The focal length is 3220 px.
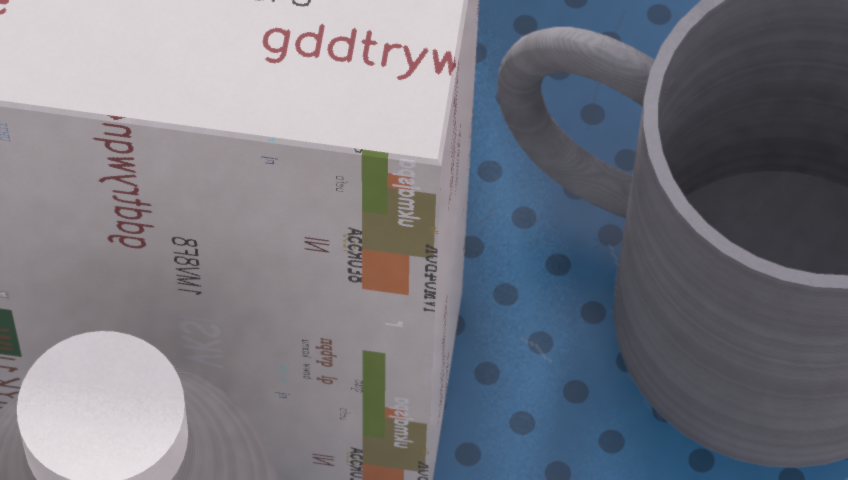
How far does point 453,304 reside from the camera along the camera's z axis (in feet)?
2.34

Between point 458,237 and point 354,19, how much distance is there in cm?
11.1

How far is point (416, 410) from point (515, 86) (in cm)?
8.3

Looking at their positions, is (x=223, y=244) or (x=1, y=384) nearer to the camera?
(x=223, y=244)

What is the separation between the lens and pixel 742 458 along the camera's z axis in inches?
28.89

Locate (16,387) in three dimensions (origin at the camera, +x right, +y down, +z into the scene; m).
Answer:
(-0.088, 0.032, 0.693)

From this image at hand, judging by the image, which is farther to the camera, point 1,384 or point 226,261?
point 1,384

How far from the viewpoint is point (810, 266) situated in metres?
0.75

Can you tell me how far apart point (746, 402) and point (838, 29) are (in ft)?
0.28

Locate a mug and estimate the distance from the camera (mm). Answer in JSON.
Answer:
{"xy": [750, 179], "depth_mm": 764}

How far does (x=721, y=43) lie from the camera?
0.70 m

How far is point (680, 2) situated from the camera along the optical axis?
0.79m

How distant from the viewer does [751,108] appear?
0.74 m

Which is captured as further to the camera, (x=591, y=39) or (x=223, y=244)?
(x=591, y=39)

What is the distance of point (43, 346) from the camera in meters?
0.67

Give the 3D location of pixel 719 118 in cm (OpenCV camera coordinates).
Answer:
(6.7, -2.8, 73.5)

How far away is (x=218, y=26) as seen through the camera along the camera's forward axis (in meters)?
0.59
